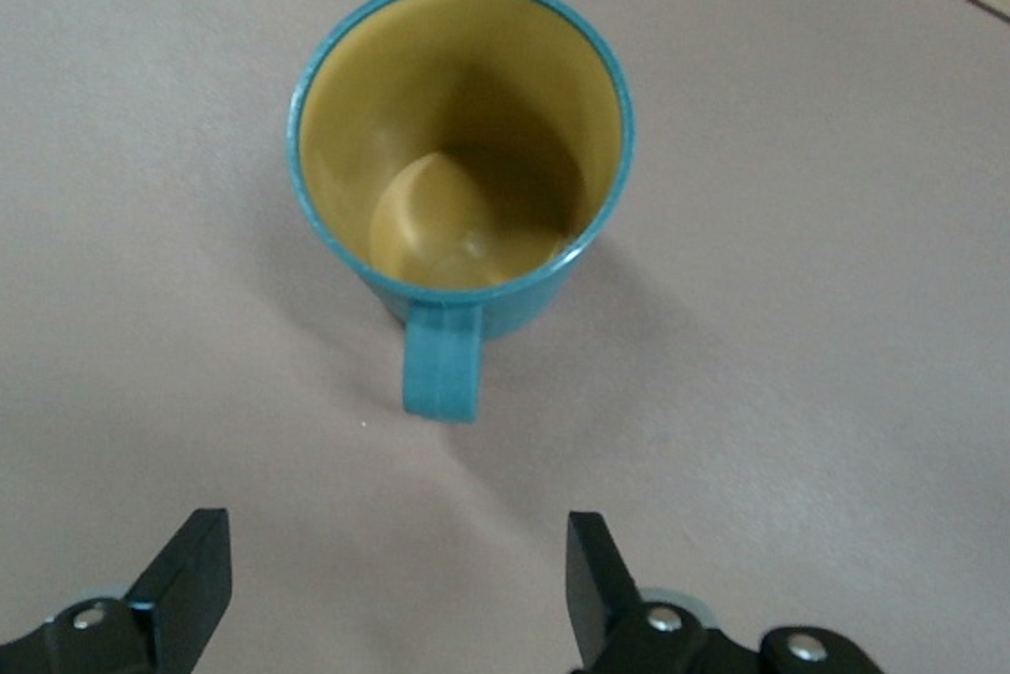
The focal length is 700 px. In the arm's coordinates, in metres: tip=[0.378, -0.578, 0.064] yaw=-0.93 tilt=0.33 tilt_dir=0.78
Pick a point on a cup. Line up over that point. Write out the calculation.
Cup: pixel (460, 124)
Going straight down, the gripper lands at: (422, 534)
Error right in the image ≈ 0.018 m
Error up in the image ≈ 0.139 m
Image right, in the arm's axes = (cos(yaw), sin(yaw)) = (cos(-0.93), sin(-0.93)) = (0.598, -0.802)
Image up, in the arm's axes = (-sin(yaw), cos(yaw)) = (0.802, 0.598)
Move = error right × image right + error up × image up = 0.018 × (0.598, -0.802) + 0.139 × (0.802, 0.598) = (0.122, 0.069) m
Target = tip + move = (0.378, -0.578) + (0.122, 0.069) = (0.500, -0.509) m
Length of the move = √(0.122² + 0.069²) = 0.140 m
Lined up before the move (within 0.02 m)? 0.140 ≥ 0.02, so no
